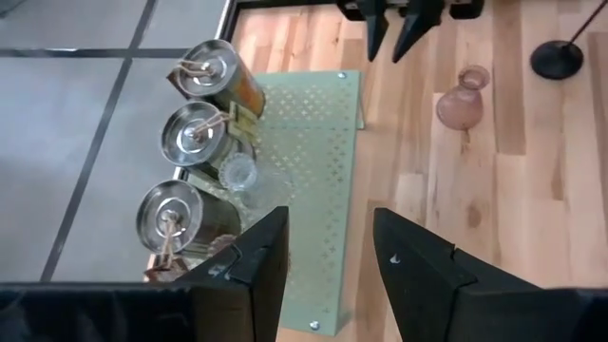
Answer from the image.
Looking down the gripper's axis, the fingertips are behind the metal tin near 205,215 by 0.172 metres.
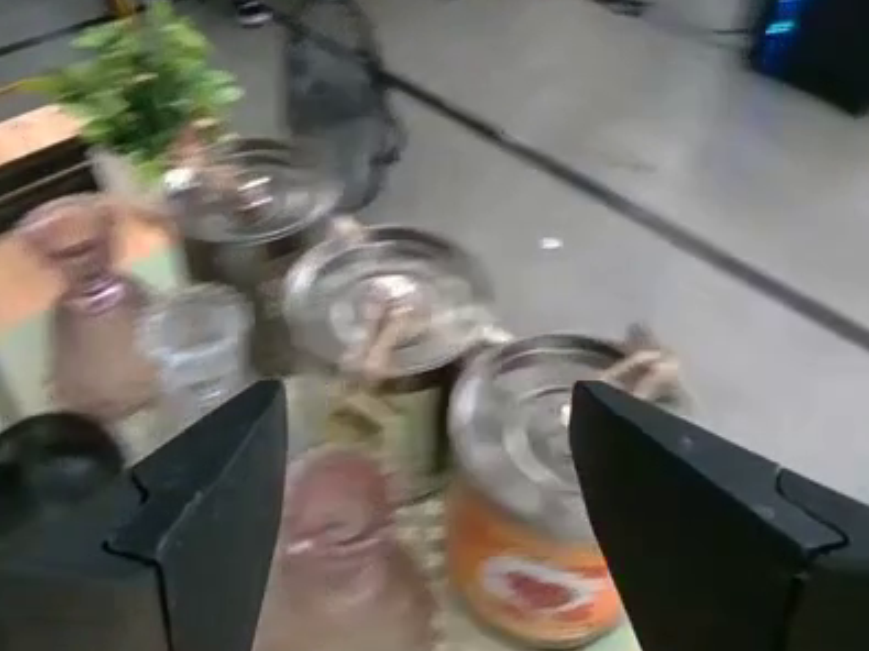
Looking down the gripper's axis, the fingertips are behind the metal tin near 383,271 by 0.156 metres.
